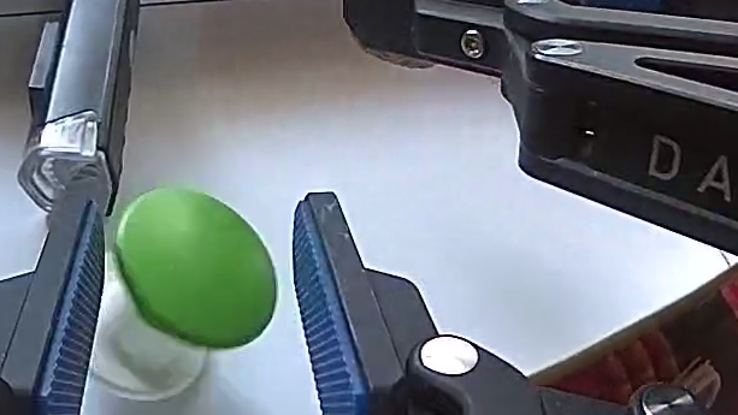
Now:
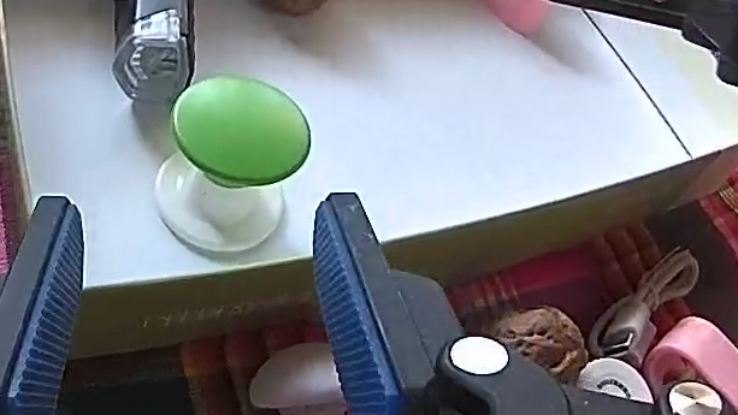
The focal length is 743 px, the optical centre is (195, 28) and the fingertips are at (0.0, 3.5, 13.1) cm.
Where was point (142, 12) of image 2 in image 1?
[55, 112]
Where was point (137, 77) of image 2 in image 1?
[51, 190]
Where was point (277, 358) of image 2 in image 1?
out of view
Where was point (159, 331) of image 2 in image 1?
out of view
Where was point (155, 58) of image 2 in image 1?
[69, 170]
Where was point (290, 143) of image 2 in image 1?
[246, 294]
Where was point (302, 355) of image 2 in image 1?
out of view
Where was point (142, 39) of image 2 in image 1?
[51, 149]
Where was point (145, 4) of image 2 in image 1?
[60, 101]
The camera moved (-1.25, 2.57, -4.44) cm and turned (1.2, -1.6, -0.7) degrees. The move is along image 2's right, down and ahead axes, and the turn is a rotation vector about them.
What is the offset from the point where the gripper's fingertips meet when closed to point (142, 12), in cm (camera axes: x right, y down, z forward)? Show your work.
In image 1: (55, 112)
Lens distortion: small
Corrected for the turn = (55, 112) rotated by (-1.2, 1.6, 0.7) degrees = (75, 126)
Shift in y = 126 - 12 = 114 px
Pixels from centre = 126 - 28 = 98 px
Depth = (focal length × move down - pixels from centre × move ahead) / shift = (743 × 2.57 - 98 × (-4.44)) / 114 = (1909.51 - (-435.12)) / 114 = 2344.63 / 114 = 20.6 cm
Right of the camera = (x - centre x) × depth / focal length = (142 - 195) × 20.6 / 743 = -1.5 cm
Down from the camera = (y - centre y) × depth / focal length = (12 - 28) × 20.6 / 743 = -0.4 cm
Offset = (right, down, depth) - fingertips = (-1.5, -0.4, 20.6) - (0.0, 3.5, 13.1) = (-1.5, -3.9, 7.5) cm
Between the fingers? no
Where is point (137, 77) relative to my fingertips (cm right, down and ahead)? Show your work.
In image 1: (51, 190)
Lens distortion: small
Corrected for the turn = (51, 190) rotated by (-1.2, 1.6, 0.7) degrees = (70, 204)
Shift in y = 204 - 77 = 127 px
Pixels from centre = 204 - 28 = 176 px
Depth = (focal length × move down - pixels from centre × move ahead) / shift = (743 × 2.57 - 176 × (-4.44)) / 127 = (1909.51 - (-781.44)) / 127 = 2690.95 / 127 = 21.2 cm
Right of the camera = (x - centre x) × depth / focal length = (137 - 195) × 21.2 / 743 = -1.7 cm
Down from the camera = (y - centre y) × depth / focal length = (77 - 28) × 21.2 / 743 = 1.4 cm
Offset = (right, down, depth) - fingertips = (-1.7, 1.4, 21.2) - (0.0, 3.5, 13.1) = (-1.7, -2.1, 8.1) cm
Between the fingers? no
